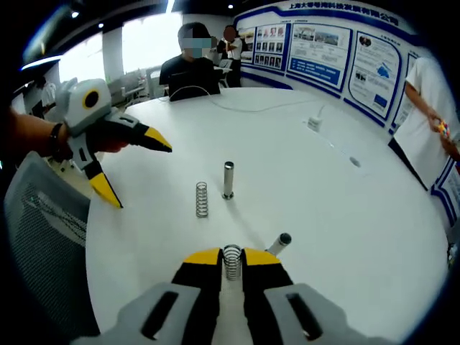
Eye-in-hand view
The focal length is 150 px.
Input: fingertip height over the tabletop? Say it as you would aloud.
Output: four centimetres
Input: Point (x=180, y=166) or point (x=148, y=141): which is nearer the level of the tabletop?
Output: point (x=180, y=166)
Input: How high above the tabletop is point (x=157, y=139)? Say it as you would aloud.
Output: seven centimetres
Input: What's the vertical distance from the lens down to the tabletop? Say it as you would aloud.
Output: seventeen centimetres
